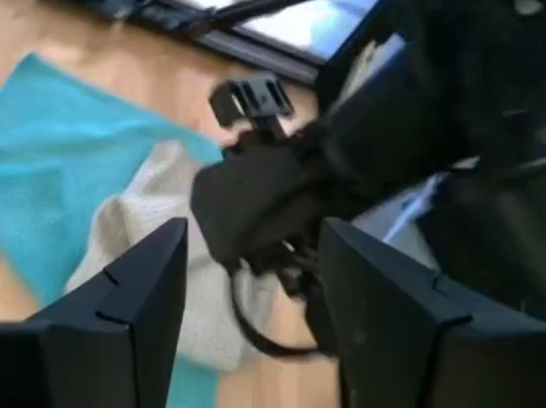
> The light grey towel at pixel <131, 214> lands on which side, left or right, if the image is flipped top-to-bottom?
left
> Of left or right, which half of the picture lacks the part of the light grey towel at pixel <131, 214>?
right
